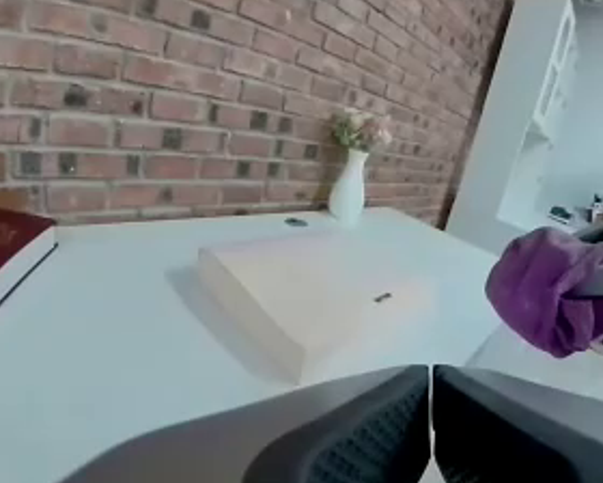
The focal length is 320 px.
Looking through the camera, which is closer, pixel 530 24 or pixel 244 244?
pixel 244 244

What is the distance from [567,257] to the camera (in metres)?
0.181

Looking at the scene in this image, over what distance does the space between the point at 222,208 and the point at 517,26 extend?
1.546m

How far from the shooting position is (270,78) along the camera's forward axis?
2.472ft

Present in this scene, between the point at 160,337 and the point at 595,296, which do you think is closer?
the point at 595,296

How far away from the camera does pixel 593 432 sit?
4.8 centimetres

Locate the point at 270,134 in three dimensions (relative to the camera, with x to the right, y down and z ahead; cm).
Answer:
(-8.6, -26.2, 82.3)

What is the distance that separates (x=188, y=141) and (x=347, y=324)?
0.527 m

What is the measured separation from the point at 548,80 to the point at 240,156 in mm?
1422

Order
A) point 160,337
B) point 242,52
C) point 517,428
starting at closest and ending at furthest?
point 517,428 < point 160,337 < point 242,52

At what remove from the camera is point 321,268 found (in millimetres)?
530

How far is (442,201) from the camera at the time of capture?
1569 mm

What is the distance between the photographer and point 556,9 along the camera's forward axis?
3.194ft

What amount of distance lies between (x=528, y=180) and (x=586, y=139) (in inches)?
32.16

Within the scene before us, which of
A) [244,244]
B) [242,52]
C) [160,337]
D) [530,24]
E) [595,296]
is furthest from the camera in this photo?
[530,24]

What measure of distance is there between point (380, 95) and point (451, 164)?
71.3 cm

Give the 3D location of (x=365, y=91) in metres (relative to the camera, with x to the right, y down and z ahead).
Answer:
(0.174, -0.464, 0.945)

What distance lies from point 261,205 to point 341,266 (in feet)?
1.369

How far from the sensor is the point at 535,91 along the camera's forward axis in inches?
44.45

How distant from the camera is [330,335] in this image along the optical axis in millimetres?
393

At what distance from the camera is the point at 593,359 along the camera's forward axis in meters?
1.526

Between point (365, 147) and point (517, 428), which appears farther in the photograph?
point (365, 147)

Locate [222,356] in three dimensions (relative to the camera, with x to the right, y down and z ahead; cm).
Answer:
(-10.0, 13.9, 41.8)
